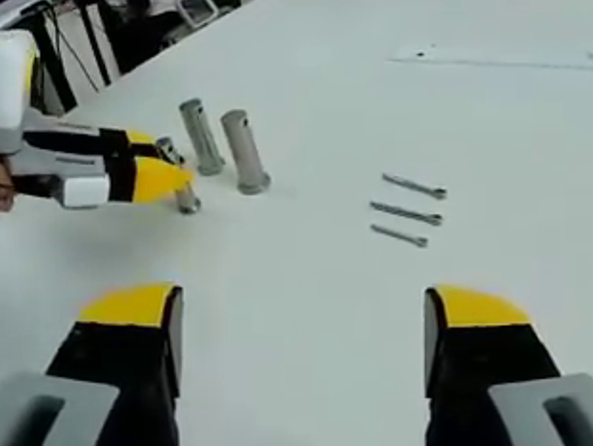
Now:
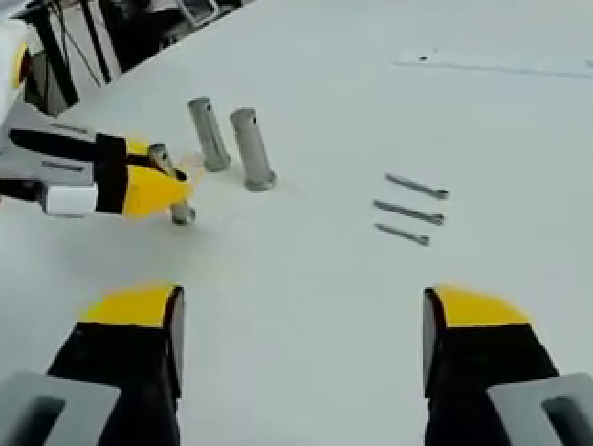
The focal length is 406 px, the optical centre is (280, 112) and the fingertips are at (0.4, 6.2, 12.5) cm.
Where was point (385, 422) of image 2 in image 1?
[386, 424]
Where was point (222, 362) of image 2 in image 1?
[215, 369]
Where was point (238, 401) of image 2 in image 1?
[237, 403]
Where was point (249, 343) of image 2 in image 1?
[243, 350]
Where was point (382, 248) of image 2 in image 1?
[379, 250]
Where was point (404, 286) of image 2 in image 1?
[402, 287]
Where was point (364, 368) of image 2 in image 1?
[359, 375]
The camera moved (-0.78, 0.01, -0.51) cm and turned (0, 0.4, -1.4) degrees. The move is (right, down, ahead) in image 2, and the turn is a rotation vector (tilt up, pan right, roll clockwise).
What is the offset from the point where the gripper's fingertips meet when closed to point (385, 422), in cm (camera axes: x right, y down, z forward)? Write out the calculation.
In image 1: (386, 424)
Lens distortion: too large to triangulate
Estimated depth: about 14.0 cm
Right of the camera: about 4.7 cm
Down from the camera: about 14.1 cm
From the fingertips = (right, down, depth) - fingertips = (4.7, 14.1, 14.0) - (0.4, 6.2, 12.5) = (4.3, 7.9, 1.5) cm
Would the fingertips close on that exact spot? no
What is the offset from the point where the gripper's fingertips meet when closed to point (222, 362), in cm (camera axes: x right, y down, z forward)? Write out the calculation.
In image 1: (215, 369)
Lens distortion: too large to triangulate
Estimated depth: about 18.5 cm
Right of the camera: about -3.1 cm
Down from the camera: about 13.3 cm
From the fingertips = (right, down, depth) - fingertips = (-3.1, 13.3, 18.5) - (0.4, 6.2, 12.5) = (-3.5, 7.1, 6.0) cm
Would the fingertips close on that exact spot? no
